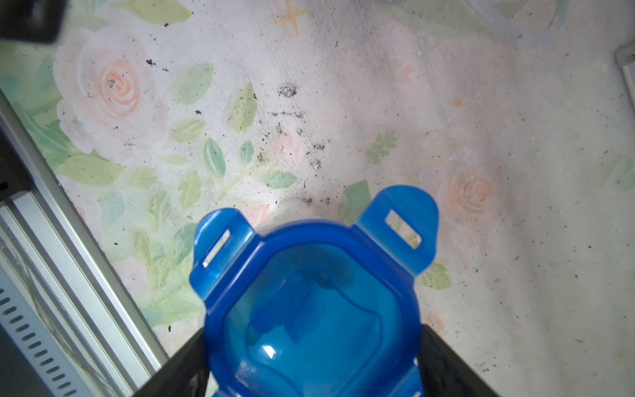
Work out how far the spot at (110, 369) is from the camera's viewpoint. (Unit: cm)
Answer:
I'd estimate 24.5 centimeters.
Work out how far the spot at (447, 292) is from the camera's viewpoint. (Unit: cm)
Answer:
I'd estimate 25.5 centimeters.
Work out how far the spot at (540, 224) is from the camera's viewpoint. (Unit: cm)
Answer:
I'd estimate 25.1 centimeters.
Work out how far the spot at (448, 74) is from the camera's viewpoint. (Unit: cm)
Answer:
I'd estimate 22.6 centimeters.
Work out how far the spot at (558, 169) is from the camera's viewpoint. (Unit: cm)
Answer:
I'd estimate 24.4 centimeters.
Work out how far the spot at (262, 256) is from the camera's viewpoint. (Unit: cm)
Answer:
I'd estimate 7.9 centimeters.
